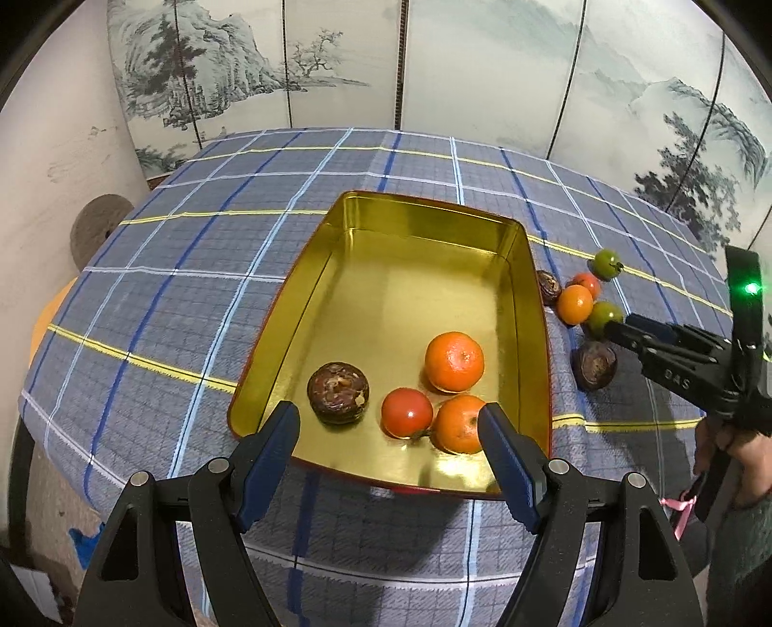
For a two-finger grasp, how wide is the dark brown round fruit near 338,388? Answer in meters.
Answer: 0.038 meters wide.
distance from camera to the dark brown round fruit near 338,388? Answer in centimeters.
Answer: I'd say 17.6 centimeters.
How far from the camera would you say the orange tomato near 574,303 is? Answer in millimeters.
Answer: About 225 millimeters from the camera.
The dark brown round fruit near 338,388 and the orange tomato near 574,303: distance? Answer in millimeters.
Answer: Somewhere around 210 millimeters.
